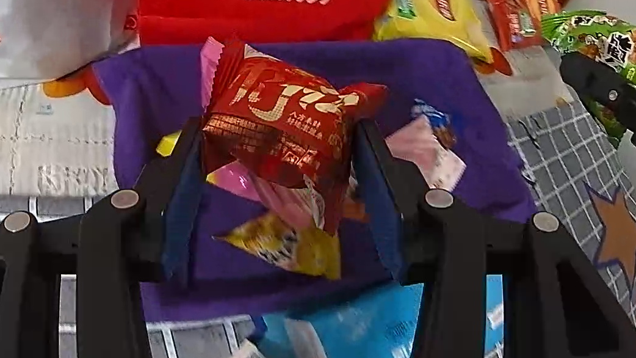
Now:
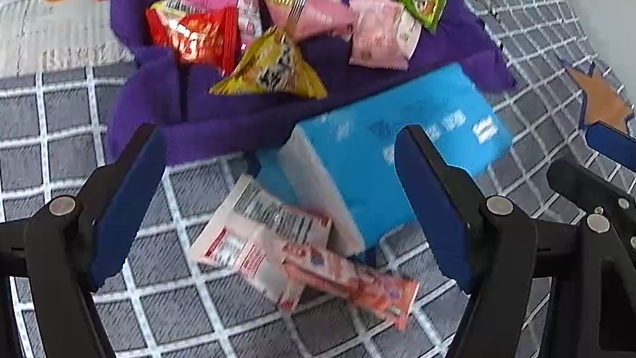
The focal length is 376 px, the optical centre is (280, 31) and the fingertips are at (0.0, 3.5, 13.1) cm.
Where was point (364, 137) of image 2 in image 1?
[378, 341]
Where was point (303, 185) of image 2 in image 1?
out of view
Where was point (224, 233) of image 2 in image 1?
out of view
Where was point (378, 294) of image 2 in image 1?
out of view
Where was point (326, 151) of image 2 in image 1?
[334, 350]
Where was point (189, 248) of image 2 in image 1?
out of view
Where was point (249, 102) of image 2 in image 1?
[255, 271]
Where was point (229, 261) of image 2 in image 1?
out of view
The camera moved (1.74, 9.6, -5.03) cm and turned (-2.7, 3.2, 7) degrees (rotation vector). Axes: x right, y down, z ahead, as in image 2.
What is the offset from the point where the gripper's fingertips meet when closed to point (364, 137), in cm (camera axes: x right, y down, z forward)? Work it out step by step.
Same point in image 1: (378, 341)
Lens distortion: too large to triangulate
Estimated depth ~ 22.0 cm
Right of the camera ~ 5.1 cm
Down from the camera ~ 6.5 cm
From the fingertips = (right, down, depth) - fingertips = (5.1, 6.5, 22.0) - (0.0, 3.5, 13.1) = (5.1, 3.0, 8.9) cm
If I closed now, would that point be between the fingertips? no
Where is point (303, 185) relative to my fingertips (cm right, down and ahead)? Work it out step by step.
Same point in image 1: out of view, so can't triangulate
Estimated depth ~ 22.9 cm
Right of the camera ~ 1.5 cm
Down from the camera ~ 10.0 cm
From the fingertips = (right, down, depth) - fingertips = (1.5, 10.0, 22.9) - (0.0, 3.5, 13.1) = (1.5, 6.5, 9.8) cm
If I closed now, would that point be between the fingertips? no
